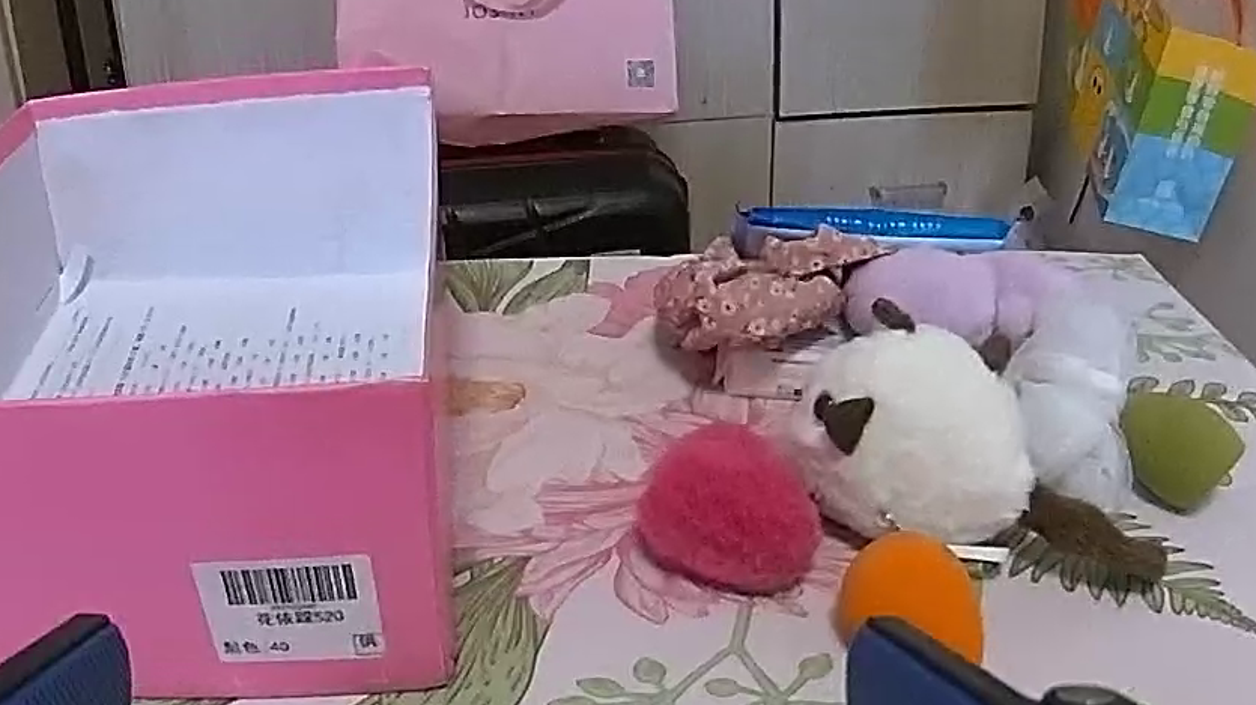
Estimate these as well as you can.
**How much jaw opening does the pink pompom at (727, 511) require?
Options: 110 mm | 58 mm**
58 mm

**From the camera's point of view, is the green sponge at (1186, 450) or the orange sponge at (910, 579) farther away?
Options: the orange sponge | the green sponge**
the green sponge

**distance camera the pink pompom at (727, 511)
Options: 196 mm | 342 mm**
342 mm

